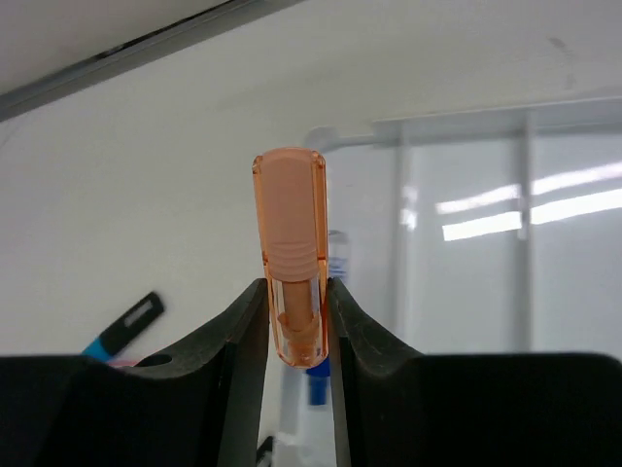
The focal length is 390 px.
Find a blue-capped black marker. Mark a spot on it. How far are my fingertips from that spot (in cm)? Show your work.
Where the fingertips would meet: at (299, 286), depth: about 14.9 cm
Blue-capped black marker: at (146, 311), depth: about 35.8 cm
Ahead = object depth - fingertip depth = 35.8 - 14.9 = 20.9 cm
Right of the fingertips: about -15.1 cm
Down from the fingertips: about 5.1 cm
Total distance = sqrt(ahead^2 + right^2 + down^2) = sqrt(20.9^2 + (-15.1)^2 + 5.1^2) = 26.3 cm
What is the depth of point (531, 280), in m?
0.255
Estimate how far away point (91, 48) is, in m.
0.460
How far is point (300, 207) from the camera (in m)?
0.138
